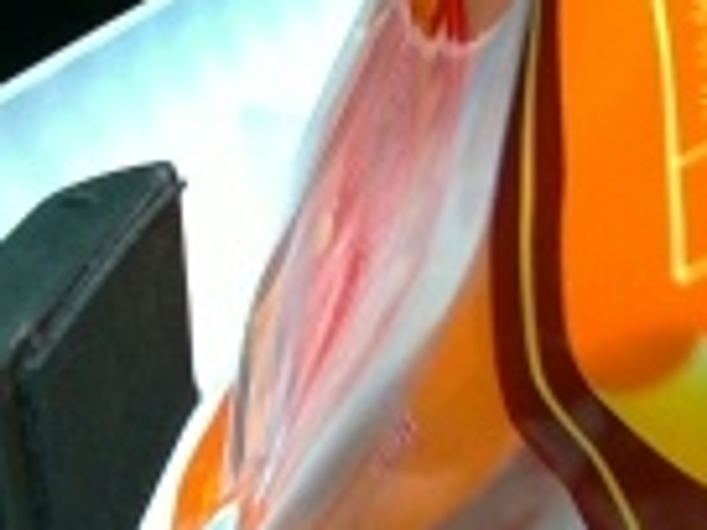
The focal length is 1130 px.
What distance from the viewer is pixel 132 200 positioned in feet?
0.330

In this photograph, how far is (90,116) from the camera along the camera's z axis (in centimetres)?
26.3

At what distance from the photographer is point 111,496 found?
9.1cm

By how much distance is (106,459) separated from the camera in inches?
3.49

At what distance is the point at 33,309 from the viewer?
0.082m
